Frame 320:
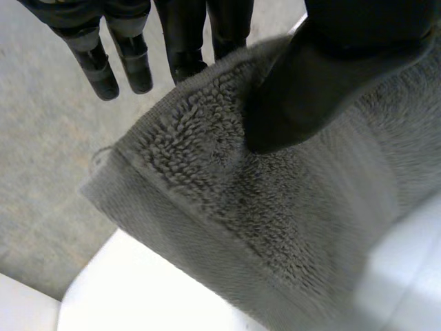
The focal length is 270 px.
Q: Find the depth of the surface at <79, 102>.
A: Around 54.4 centimetres.
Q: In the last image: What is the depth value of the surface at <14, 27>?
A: About 48.3 centimetres from the camera.
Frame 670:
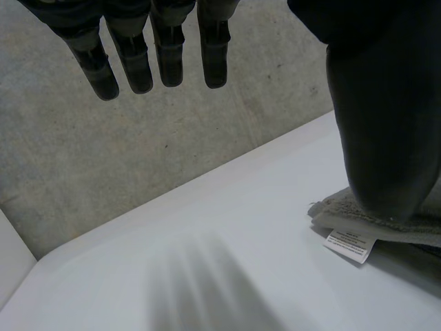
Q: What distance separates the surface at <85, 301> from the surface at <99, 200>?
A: I'd say 30.5 centimetres.
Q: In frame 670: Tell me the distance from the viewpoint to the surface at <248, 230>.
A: I'd estimate 34.7 centimetres.
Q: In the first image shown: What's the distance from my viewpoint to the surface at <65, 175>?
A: Around 55.0 centimetres.
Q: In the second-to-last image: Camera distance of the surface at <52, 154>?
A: The depth is 53.5 centimetres.
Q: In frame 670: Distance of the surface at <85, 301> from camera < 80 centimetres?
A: yes
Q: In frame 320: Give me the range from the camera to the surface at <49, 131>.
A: 52.7 centimetres.
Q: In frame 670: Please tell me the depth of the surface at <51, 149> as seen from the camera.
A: Close to 56.5 centimetres.
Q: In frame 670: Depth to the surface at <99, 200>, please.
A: It's roughly 60.9 centimetres from the lens.
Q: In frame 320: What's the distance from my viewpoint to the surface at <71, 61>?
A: Roughly 52.8 centimetres.
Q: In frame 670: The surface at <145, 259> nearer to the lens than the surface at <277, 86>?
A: yes
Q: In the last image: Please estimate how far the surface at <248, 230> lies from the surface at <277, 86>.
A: That's roughly 46.8 centimetres.
